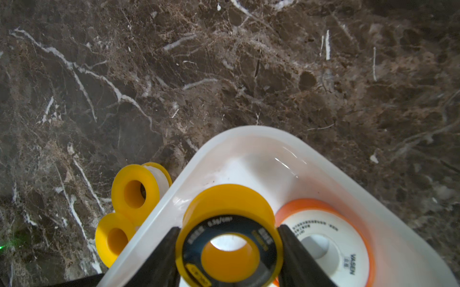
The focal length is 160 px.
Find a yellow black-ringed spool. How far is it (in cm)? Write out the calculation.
Position in the image: (224, 203)
Edge pixels: (178, 235), (279, 235)
Apparent span = 279 - 178 = 101 px
Actual span: about 4.7 cm
Distance = focal length * actual span / apparent span = 160 * 4.7 / 101 = 7.4 cm
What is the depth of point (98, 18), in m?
0.217
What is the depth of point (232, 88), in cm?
17.0
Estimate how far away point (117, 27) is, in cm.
20.9
